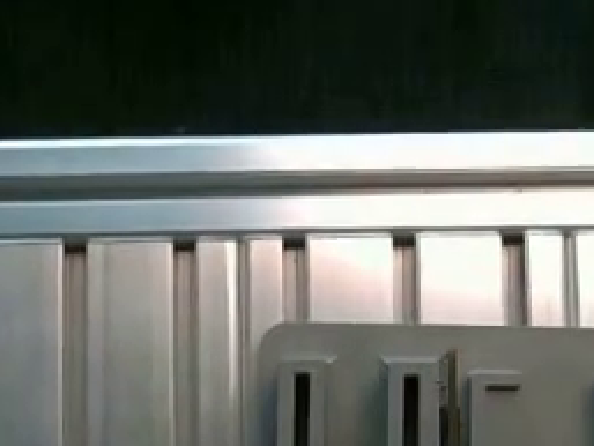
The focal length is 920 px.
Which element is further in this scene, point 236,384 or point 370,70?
point 370,70

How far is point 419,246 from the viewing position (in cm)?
33.1

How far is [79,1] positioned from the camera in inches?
49.34

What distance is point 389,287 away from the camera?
0.328 m

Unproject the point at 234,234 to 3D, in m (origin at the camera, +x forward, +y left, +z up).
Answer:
(0.337, 0.022, -0.005)

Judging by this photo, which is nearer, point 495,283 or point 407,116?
point 495,283

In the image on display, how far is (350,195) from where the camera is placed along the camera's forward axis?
336mm

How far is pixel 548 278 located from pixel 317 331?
3.37 inches

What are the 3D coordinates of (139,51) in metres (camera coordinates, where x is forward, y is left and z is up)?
(1.232, 0.197, 0.213)

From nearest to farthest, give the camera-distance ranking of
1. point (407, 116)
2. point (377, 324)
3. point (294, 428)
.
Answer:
1. point (294, 428)
2. point (377, 324)
3. point (407, 116)

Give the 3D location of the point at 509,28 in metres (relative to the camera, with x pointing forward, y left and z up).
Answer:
(1.199, -0.274, 0.247)

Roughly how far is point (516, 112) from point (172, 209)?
90.5 centimetres

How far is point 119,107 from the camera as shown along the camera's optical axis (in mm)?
1218

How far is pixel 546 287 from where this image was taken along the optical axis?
0.324m

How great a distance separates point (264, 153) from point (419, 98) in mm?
874

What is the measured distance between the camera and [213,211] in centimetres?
33.7

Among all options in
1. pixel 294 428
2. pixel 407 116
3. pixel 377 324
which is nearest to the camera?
pixel 294 428

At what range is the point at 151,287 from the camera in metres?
0.334

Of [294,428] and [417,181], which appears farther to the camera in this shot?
[417,181]

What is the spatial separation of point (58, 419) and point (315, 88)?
0.913 m

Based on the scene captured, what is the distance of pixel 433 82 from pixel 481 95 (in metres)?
0.064

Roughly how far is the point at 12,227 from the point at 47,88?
0.929m

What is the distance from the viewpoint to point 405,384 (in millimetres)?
301
